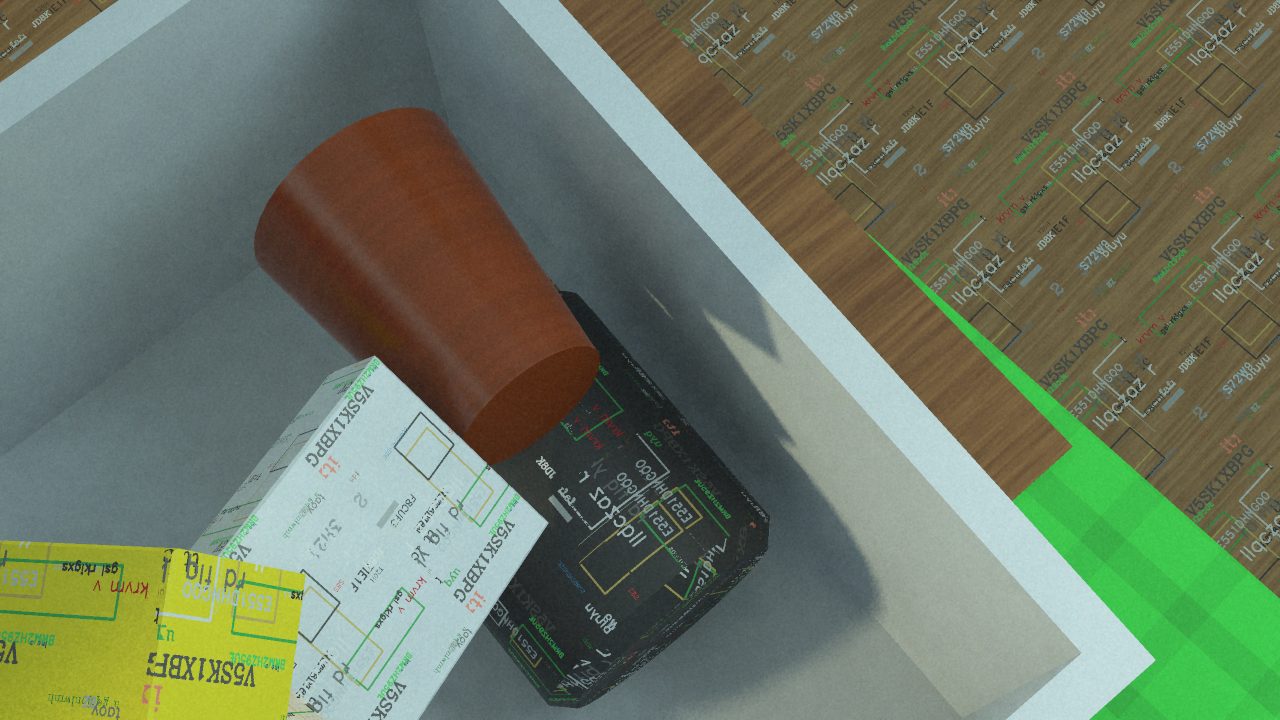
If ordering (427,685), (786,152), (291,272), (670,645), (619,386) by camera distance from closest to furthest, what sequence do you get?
1. (427,685)
2. (291,272)
3. (619,386)
4. (670,645)
5. (786,152)

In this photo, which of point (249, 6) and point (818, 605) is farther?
point (818, 605)

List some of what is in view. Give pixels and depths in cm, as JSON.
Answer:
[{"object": "cup", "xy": [427, 279], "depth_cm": 45.8}]

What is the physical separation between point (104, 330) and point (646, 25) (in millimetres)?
225

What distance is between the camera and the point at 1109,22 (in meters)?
1.591

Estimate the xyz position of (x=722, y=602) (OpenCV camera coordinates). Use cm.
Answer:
(2.8, 8.1, 58.0)

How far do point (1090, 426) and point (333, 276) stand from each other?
44.03 inches

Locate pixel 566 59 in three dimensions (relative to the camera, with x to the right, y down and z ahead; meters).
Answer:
(-0.019, -0.079, 0.454)

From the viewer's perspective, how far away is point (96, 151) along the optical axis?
1.597 feet

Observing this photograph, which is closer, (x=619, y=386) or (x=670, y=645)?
(x=619, y=386)

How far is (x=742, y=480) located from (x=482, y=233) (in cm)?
16.4

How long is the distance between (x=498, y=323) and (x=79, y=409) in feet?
0.711

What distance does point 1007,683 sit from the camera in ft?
1.598

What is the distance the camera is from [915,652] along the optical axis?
0.561 metres

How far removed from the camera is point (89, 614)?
0.357m

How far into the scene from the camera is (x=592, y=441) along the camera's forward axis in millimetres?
506

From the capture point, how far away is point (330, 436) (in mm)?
433

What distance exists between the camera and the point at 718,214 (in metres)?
0.441
